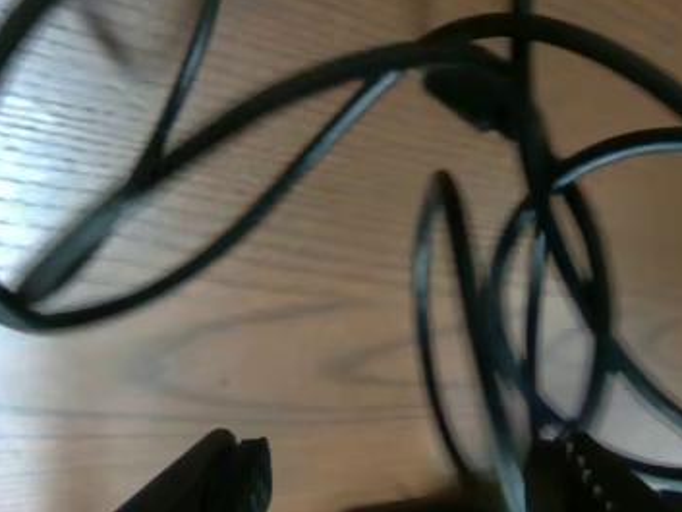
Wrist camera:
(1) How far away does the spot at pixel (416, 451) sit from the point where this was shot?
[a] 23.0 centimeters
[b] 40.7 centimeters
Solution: b
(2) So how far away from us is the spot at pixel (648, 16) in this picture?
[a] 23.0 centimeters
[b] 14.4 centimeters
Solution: a
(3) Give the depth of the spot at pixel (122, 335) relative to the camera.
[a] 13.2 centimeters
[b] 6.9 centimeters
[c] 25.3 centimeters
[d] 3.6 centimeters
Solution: c
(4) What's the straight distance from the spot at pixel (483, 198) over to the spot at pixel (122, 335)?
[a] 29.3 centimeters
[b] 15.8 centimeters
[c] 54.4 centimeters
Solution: b
